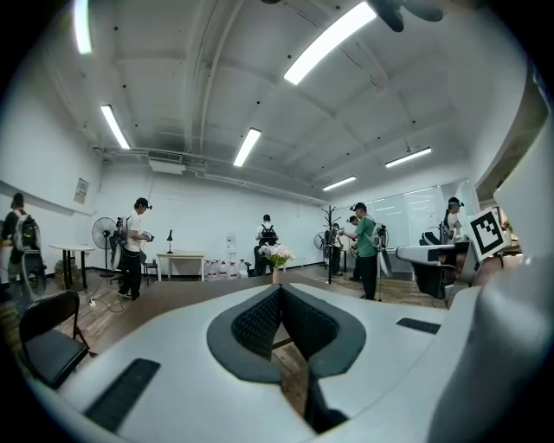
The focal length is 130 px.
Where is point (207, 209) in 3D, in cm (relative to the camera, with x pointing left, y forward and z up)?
(196.5, 336.8, 29.1)

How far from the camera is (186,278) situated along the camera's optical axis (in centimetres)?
277.4

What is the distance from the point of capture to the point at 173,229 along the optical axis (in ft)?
9.328

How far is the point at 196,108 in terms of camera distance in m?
1.814

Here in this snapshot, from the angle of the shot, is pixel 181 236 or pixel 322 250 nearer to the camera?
pixel 181 236

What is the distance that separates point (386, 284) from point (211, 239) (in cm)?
453.4

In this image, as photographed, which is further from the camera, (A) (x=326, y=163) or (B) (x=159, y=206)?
(A) (x=326, y=163)

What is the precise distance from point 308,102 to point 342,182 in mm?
2494

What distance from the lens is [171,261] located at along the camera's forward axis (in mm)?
2697

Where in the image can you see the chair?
(48,341)

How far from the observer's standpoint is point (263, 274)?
2.161 meters

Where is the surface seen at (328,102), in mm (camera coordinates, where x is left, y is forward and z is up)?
(-1021, 2017, 2393)

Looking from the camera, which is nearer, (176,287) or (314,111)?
(176,287)

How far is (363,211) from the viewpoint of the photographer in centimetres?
186.3

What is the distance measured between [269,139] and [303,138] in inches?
35.91

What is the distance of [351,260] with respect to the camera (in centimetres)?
391.7

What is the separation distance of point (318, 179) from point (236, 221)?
3.457m

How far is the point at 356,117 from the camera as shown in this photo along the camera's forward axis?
2257 millimetres
